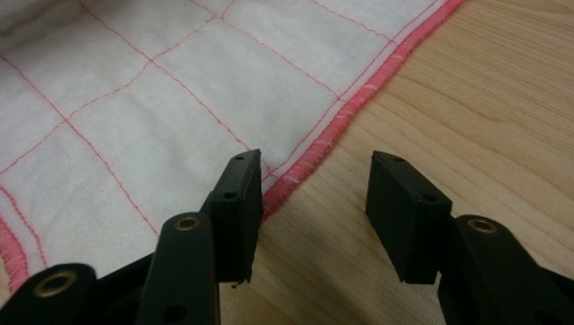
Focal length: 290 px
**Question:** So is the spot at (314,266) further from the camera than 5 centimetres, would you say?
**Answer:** Yes.

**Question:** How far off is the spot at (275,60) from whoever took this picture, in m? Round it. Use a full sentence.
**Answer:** The range from the camera to the spot at (275,60) is 0.15 metres.

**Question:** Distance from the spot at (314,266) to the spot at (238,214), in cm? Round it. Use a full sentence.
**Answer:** Measured point to point, the spot at (238,214) and the spot at (314,266) are 5 centimetres apart.

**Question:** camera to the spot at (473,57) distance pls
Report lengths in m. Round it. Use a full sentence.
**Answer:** The depth of the spot at (473,57) is 0.15 metres.

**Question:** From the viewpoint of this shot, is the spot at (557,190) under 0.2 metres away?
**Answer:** Yes.

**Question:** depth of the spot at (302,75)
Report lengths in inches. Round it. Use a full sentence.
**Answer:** The camera sees the spot at (302,75) at a depth of 6 inches.

